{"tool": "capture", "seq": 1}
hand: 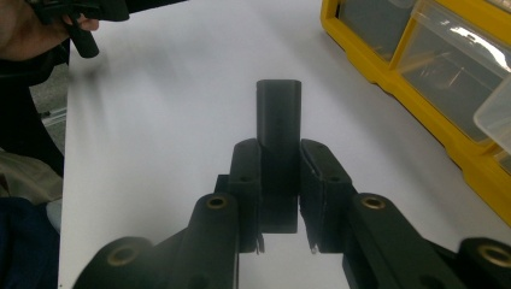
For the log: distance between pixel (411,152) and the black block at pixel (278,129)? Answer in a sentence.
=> I'd say 216 mm.
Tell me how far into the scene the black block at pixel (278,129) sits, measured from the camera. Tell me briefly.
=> Looks like 93 mm.
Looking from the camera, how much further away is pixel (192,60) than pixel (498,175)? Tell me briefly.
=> Around 155 mm, I think.
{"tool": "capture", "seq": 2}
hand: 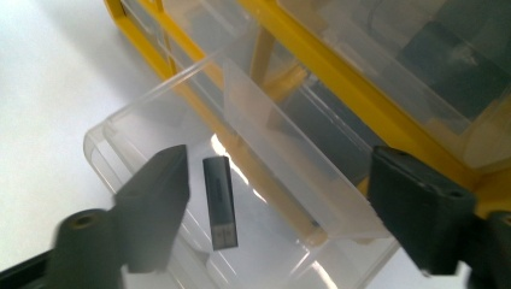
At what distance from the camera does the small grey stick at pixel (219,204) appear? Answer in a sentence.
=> It's roughly 172 mm from the lens.
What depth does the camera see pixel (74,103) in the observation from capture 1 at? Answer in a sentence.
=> It's roughly 333 mm from the lens.
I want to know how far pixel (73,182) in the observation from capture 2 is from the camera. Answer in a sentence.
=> I'd estimate 285 mm.
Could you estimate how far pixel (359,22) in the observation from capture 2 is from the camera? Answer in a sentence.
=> The depth is 103 mm.
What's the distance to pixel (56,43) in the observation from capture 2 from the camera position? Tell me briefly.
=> Roughly 348 mm.
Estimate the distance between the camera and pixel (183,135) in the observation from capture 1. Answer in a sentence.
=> It's about 289 mm away.
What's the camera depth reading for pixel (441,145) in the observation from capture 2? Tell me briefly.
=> Roughly 105 mm.
